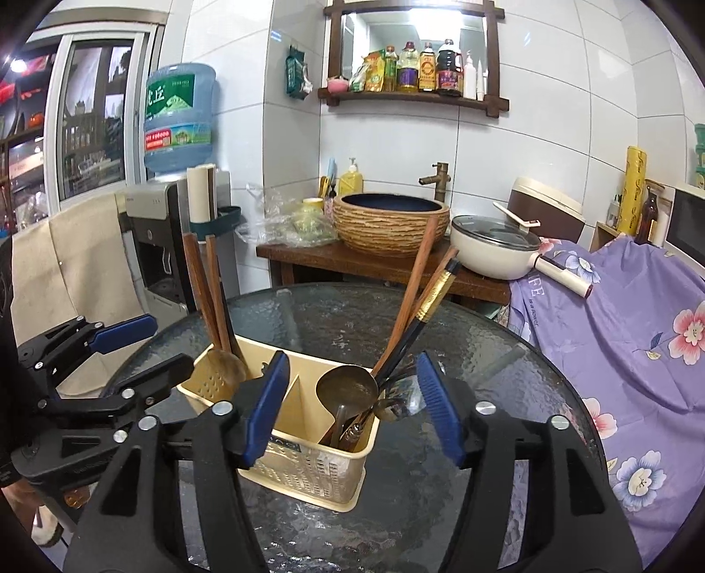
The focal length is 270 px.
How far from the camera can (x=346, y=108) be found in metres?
0.997

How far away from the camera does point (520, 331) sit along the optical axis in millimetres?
619

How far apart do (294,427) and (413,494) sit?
152 mm

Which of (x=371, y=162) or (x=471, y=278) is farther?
(x=371, y=162)

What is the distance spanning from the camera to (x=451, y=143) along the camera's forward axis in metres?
0.926

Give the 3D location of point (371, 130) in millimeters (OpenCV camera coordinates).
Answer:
(83, -646, 1011)

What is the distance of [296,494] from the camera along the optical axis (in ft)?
0.699

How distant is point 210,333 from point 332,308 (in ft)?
1.212

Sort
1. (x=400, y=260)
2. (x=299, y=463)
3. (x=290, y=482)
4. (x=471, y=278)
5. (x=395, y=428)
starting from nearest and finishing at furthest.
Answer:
(x=299, y=463) < (x=290, y=482) < (x=395, y=428) < (x=471, y=278) < (x=400, y=260)

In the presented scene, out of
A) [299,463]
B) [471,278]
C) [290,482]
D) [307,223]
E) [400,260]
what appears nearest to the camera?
[299,463]

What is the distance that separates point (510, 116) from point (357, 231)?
2.605 ft

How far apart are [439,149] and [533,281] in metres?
0.642

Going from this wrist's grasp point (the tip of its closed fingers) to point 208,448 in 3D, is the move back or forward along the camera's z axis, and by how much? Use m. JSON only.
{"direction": "back", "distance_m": 0.073}

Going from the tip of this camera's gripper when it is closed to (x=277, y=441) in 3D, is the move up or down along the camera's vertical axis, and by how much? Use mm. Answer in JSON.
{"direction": "down", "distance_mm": 61}

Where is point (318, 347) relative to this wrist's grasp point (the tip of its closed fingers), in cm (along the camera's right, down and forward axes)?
(-5.7, 6.9, 31.6)

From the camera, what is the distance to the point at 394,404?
143mm

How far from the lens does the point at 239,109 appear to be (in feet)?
2.414

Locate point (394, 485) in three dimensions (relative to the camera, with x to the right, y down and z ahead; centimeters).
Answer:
(4.6, 21.8, 23.2)

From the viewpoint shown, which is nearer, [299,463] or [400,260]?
[299,463]

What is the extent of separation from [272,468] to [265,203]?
835 millimetres

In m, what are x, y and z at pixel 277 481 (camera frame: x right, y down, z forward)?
(-0.073, 0.194, 0.208)

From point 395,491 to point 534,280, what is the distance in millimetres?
653

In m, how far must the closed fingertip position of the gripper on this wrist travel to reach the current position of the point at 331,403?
0.055

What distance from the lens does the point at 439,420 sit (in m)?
0.081

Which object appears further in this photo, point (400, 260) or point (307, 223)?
point (307, 223)

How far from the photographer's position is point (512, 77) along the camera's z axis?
69.9 centimetres

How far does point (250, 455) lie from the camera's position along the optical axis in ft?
0.198
